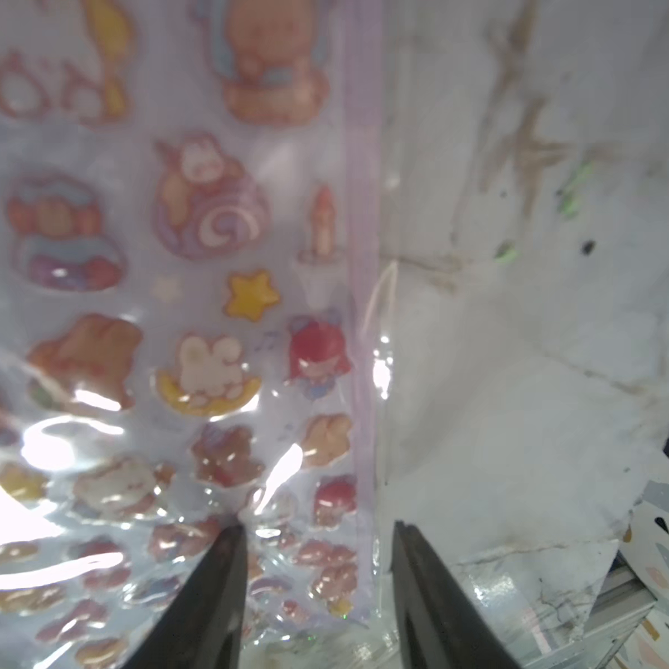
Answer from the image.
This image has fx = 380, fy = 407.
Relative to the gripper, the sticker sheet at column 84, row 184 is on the left.
